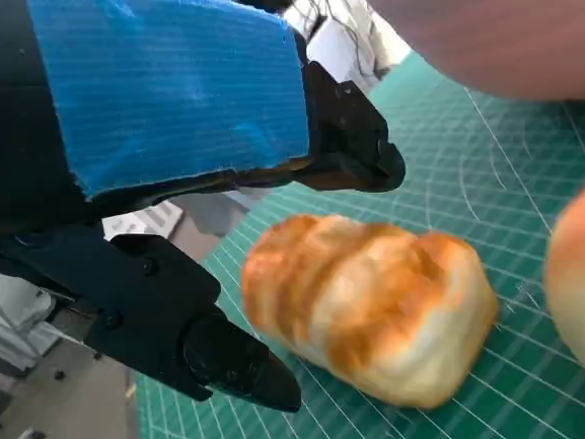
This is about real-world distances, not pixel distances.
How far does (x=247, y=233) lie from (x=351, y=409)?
21.7 cm

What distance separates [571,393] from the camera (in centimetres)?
10.1

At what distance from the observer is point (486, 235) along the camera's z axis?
161 millimetres

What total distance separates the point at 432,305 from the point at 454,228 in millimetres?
73

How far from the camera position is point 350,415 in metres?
0.141

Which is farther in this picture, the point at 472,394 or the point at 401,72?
the point at 401,72

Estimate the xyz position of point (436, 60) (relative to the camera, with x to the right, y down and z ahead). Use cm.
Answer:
(6.4, -7.1, 17.7)

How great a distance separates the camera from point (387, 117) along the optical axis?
0.326 metres

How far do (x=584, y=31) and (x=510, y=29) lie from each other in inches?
0.87

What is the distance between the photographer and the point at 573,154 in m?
0.162

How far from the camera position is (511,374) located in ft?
0.375

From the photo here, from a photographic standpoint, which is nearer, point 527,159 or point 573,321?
point 573,321

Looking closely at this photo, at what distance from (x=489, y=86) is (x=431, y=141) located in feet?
0.242

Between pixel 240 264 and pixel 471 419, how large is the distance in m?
0.214

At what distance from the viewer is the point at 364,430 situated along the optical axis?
0.132 metres

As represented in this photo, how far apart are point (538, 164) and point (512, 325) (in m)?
0.082

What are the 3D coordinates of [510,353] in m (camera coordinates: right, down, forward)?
(0.067, 0.041, 0.119)

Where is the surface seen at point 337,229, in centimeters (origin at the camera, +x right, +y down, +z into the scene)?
(1.7, 0.4, 15.4)

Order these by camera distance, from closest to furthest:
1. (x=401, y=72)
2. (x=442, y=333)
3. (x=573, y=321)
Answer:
(x=573, y=321)
(x=442, y=333)
(x=401, y=72)

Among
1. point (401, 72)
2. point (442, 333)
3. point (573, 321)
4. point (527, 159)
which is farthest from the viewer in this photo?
point (401, 72)

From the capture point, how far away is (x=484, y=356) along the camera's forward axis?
124 millimetres

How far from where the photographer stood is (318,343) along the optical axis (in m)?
0.128

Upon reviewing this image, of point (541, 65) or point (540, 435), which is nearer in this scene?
point (540, 435)
